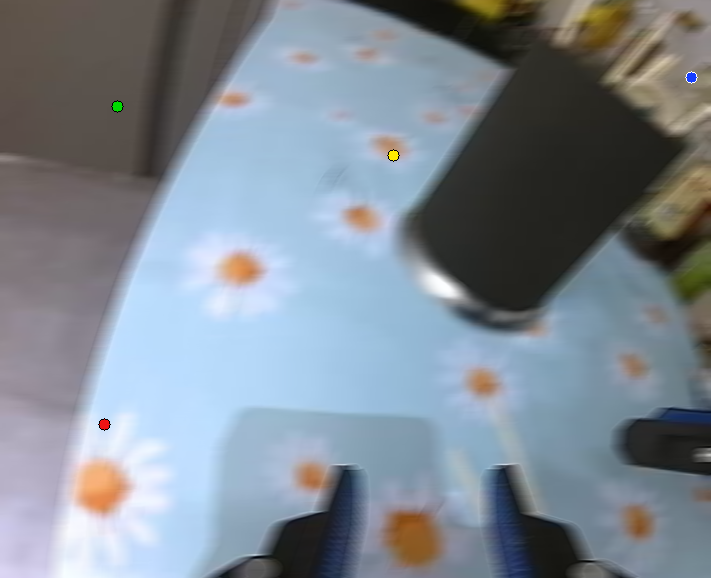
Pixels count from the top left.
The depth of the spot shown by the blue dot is 18.3 in.
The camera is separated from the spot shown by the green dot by 50.1 in.
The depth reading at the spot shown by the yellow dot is 15.4 in.
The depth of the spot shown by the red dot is 7.1 in.
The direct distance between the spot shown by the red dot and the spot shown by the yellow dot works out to 11.7 in.
